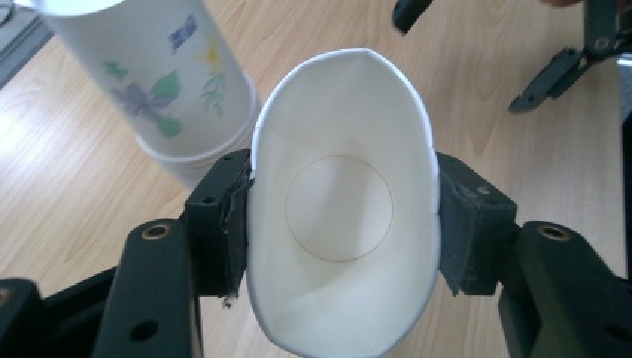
Comparing point (567, 35) with point (483, 143), the nearer to the camera is point (483, 143).
Of the two, point (111, 130) and point (185, 123), the one nearest the camera is point (185, 123).
Between point (473, 321) and point (72, 182), the one that comes first in depth is point (473, 321).
